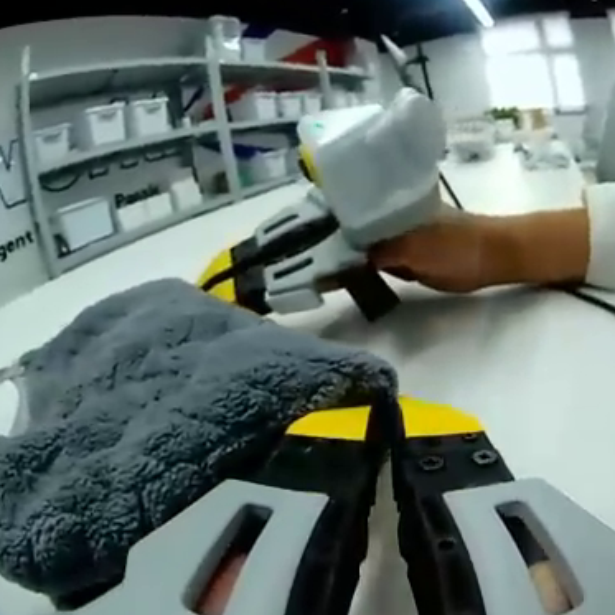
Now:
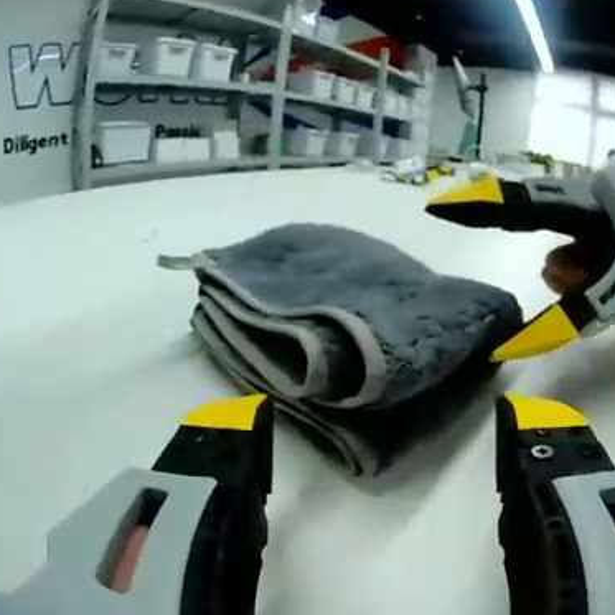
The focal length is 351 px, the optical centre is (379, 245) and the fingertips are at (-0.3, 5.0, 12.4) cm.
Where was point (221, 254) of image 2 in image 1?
[34, 356]
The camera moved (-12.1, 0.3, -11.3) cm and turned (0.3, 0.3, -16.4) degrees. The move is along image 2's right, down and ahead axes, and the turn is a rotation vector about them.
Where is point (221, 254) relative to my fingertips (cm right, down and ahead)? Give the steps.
In image 1: (34, 356)
Lens distortion: too large to triangulate
Estimated depth ≈ 23.3 cm
Right of the camera ≈ -11.3 cm
Down from the camera ≈ 0.7 cm
From the fingertips = (right, down, depth) − fingertips = (-11.3, 0.7, 23.3) − (-0.3, 5.0, 12.4) = (-11.0, -4.3, 10.9) cm
If I closed now, would that point be between the fingertips? no
